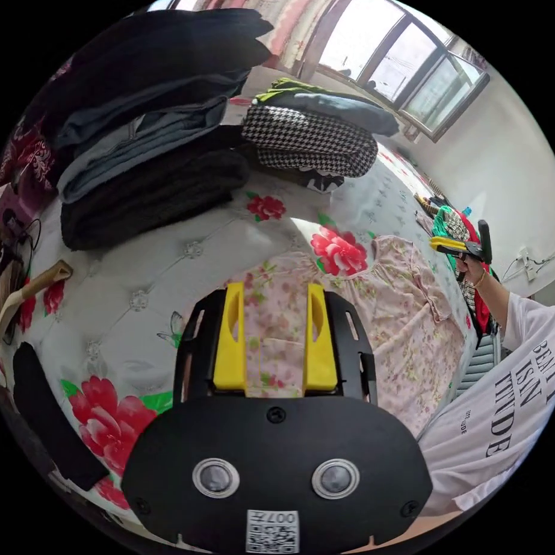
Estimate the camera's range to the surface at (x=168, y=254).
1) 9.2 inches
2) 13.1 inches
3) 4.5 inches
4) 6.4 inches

1) 9.2 inches

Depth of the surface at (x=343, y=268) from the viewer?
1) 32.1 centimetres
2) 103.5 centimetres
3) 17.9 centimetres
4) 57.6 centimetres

1) 32.1 centimetres

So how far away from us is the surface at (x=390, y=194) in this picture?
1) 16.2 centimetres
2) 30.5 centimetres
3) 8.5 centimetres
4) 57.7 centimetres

4) 57.7 centimetres

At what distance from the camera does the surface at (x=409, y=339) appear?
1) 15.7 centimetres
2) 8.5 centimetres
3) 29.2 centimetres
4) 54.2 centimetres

3) 29.2 centimetres

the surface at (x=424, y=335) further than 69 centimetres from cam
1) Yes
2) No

2) No

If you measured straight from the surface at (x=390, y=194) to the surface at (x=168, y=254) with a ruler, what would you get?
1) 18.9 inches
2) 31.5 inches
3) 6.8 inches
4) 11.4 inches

2) 31.5 inches

